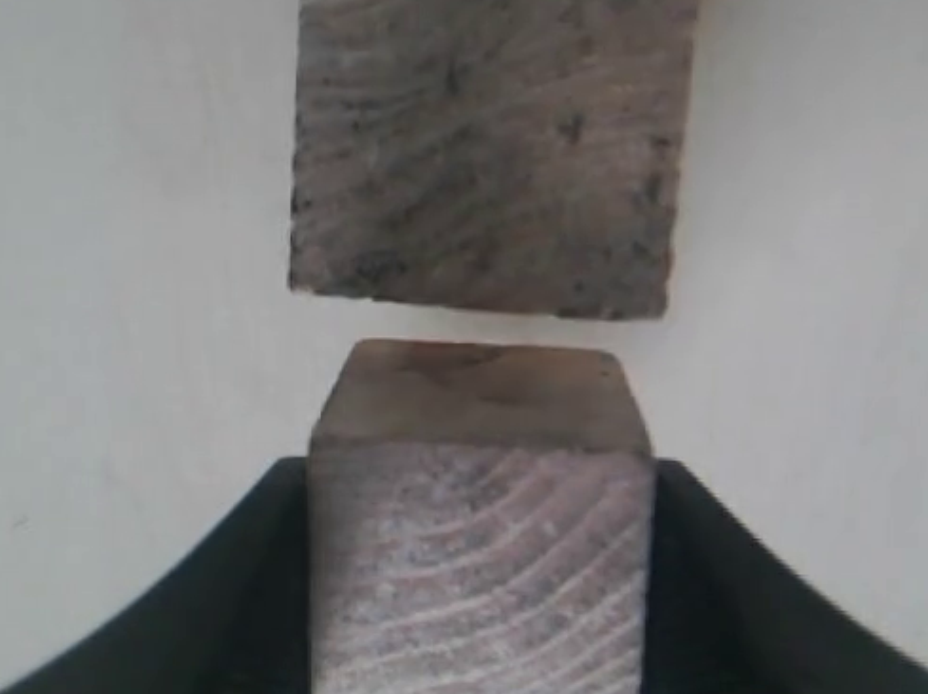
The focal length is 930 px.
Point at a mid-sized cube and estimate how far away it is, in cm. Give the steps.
Pixel: (482, 474)
Edge pixels: (312, 542), (646, 556)
Size in pixels = √((646 − 312)² + (556 − 542)²) = 334 px
Real size ≈ 3.5 cm
Distance from the camera = focal length × real size ÷ size in pixels = 930 × 3.5 ÷ 334 = 9.7 cm
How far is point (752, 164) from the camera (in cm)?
16.2
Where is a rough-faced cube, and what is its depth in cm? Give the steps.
Pixel: (496, 57)
Edge pixels: (299, 97), (683, 122)
Size in pixels = √((683 − 299)² + (122 − 97)²) = 385 px
Real size ≈ 4.7 cm
Distance from the camera = focal length × real size ÷ size in pixels = 930 × 4.7 ÷ 385 = 11.4 cm
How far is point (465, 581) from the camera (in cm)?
8.8
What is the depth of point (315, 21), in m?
0.114
